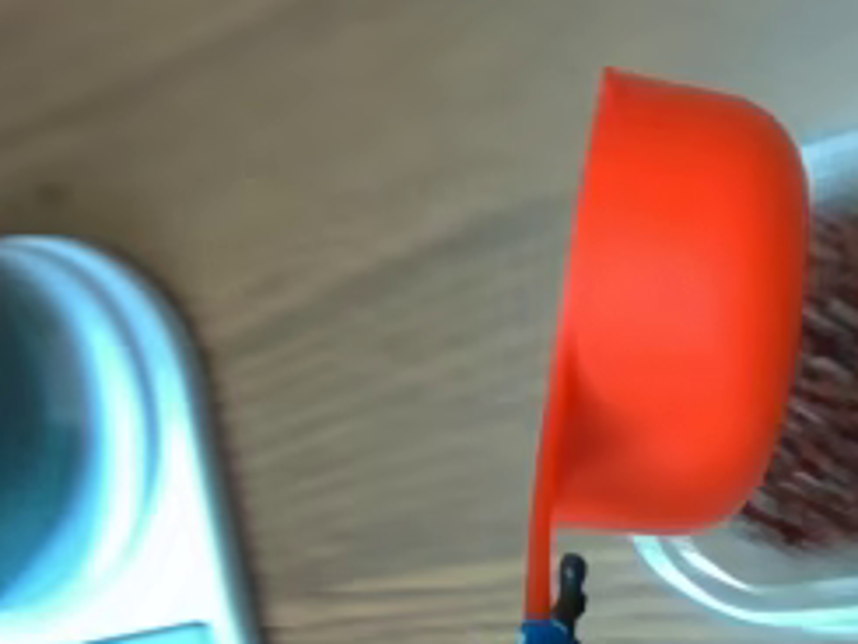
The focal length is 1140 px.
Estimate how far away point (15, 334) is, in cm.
38.2
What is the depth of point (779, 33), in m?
0.350
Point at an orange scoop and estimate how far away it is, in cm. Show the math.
Pixel: (684, 285)
Endpoints: (558, 342), (790, 379)
Size in the image = sqrt((790 - 558)^2 + (379 - 342)^2) = 235 px
Real size ≈ 3.0 cm
Depth = focal length * real size / size in the image = 1140 * 3.0 / 235 = 14.6 cm
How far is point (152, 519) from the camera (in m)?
0.418
